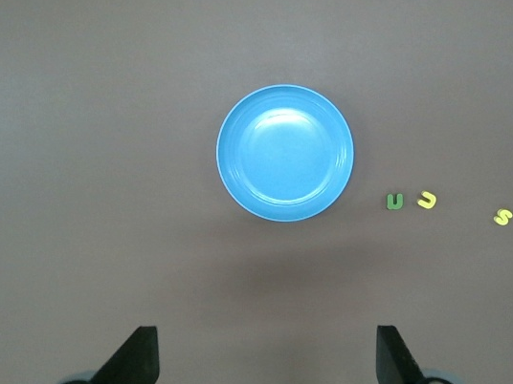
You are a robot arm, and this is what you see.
Measured only along the gripper's pointing direction, how far away from the fingertips is the blue plate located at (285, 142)? (Unit: centimetres)

39.6

What left-right and up-down translation of the end effector aligns it with the blue plate, leaving depth alone? (Unit: centimetres) Use signs: + is left and down.

0.0, -10.4

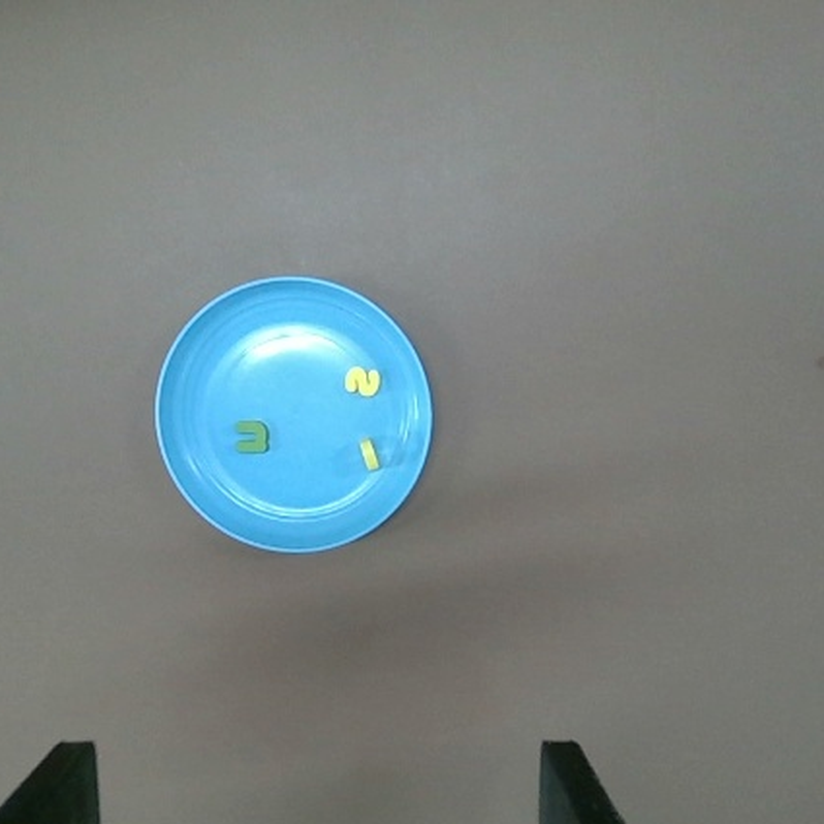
Measured only along the gripper's pointing direction, how far away from the fingertips is the blue plate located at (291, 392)? (Unit: centimetres)

39.7

What left-right and up-down translation of the end effector aligns it with the blue plate, leaving depth alone? (Unit: centimetres) Use signs: + is left and down.

4.7, -8.7

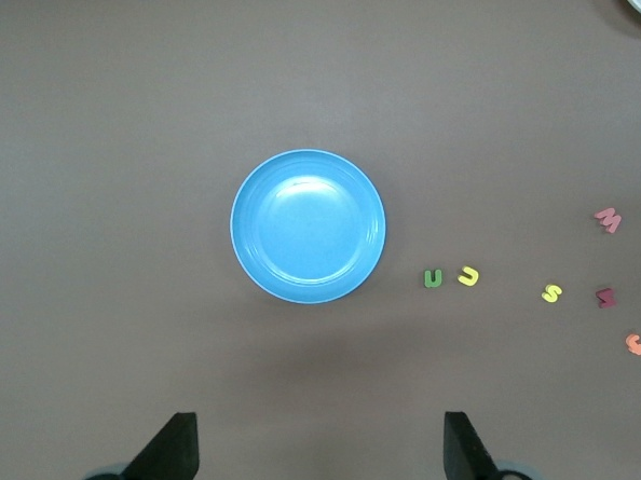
Measured only along the gripper's pointing direction, how far away from the fingertips is the blue plate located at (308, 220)? (Unit: centimetres)

39.5

What left-right and up-down translation of the end effector aligns it with the blue plate, leaving depth alone? (Unit: centimetres) Positive means left and down.

4.4, -8.4

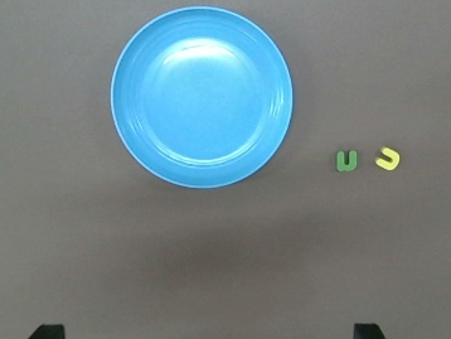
Measured only along the gripper's pointing direction, how far away from the fingertips is the blue plate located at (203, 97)? (Unit: centimetres)

39.5

What left-right and up-down translation of the end effector aligns it with the blue plate, leaving depth alone? (Unit: centimetres) Positive means left and down.

3.4, -8.7

